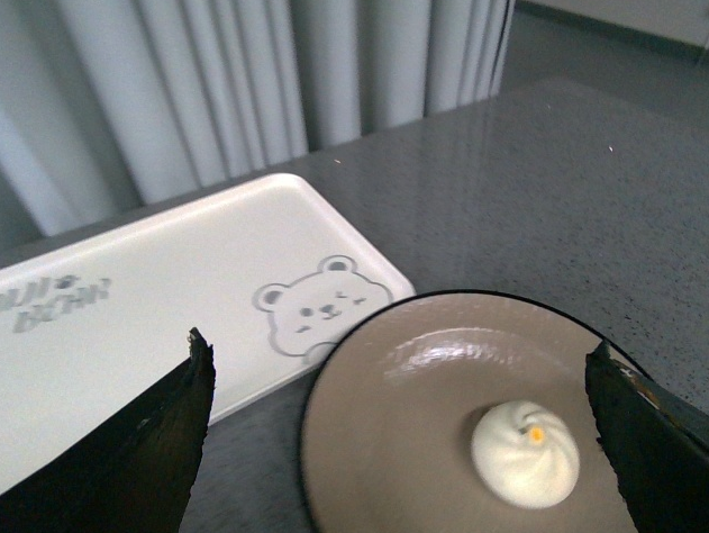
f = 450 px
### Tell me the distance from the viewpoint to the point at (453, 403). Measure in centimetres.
29.4 cm.

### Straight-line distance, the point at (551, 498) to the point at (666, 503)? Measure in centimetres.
18.6 cm.

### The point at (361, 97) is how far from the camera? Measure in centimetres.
63.0 cm.

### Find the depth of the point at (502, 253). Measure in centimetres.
43.3 cm.

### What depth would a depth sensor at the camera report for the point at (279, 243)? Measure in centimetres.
47.3 cm.

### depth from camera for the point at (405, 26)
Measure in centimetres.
55.0 cm.

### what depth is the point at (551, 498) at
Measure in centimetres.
23.5 cm.

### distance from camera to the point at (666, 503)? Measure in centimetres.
7.6 cm.

